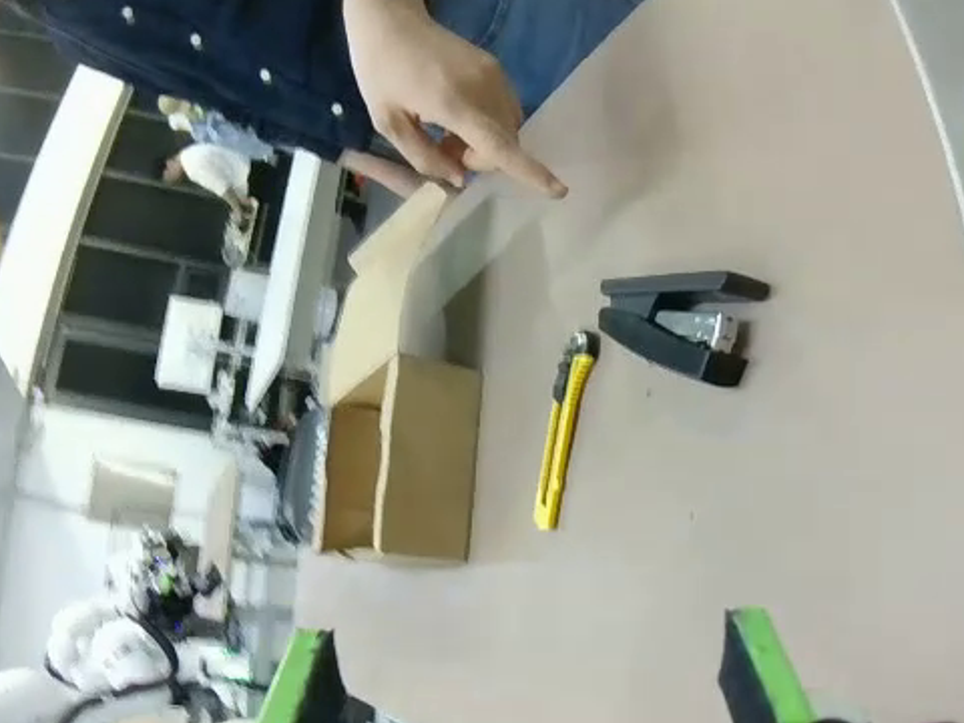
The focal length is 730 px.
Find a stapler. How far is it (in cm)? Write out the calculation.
Location: (663, 316)
Edge pixels: (660, 365), (690, 274)
Apparent size = √((690 - 660)² + (365 - 274)²) = 96 px
Real size ≈ 5.5 cm
Distance = focal length · real size / apparent size = 730 · 5.5 / 96 = 41.8 cm
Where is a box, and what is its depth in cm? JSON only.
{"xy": [396, 501], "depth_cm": 61.9}
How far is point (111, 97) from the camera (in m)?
6.049
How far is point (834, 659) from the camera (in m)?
0.290
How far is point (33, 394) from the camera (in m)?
5.443
